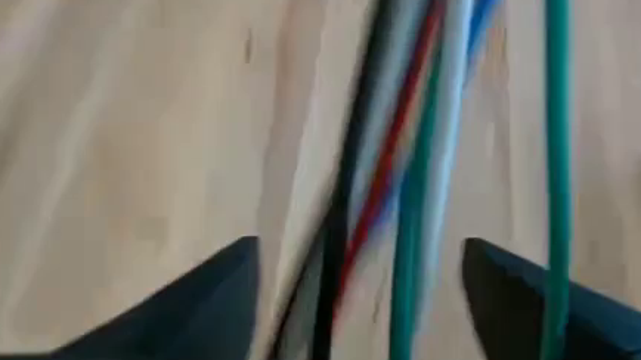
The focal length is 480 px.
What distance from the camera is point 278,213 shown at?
182 mm

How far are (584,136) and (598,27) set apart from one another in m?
0.07

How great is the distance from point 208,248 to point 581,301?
0.13 meters

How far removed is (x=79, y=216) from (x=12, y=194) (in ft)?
0.09

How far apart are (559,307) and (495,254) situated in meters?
0.02

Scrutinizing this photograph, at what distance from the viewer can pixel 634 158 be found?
199mm

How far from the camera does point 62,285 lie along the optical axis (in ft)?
0.55

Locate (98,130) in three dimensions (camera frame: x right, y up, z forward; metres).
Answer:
(-0.090, 0.020, 0.193)

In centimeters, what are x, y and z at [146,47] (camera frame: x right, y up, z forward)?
(-7.7, 5.9, 21.1)

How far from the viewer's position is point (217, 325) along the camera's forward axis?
74 mm

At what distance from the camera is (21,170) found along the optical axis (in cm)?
18.4

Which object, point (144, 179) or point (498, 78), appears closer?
point (144, 179)

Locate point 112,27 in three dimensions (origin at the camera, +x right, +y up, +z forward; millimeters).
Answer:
(-94, 69, 214)

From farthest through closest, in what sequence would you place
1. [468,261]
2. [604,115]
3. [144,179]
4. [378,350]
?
[604,115] > [144,179] > [378,350] > [468,261]

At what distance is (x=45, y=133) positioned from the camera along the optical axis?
0.19 metres

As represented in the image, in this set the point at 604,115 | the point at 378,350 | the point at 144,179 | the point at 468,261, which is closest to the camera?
the point at 468,261

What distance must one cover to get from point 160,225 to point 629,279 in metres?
0.18

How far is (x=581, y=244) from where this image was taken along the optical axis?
0.598 feet

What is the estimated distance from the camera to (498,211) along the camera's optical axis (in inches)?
7.33

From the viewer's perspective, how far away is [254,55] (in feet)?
0.69

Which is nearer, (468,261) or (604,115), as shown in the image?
(468,261)

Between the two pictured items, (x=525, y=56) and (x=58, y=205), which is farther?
(x=525, y=56)

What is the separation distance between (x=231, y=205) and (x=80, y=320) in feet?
0.21
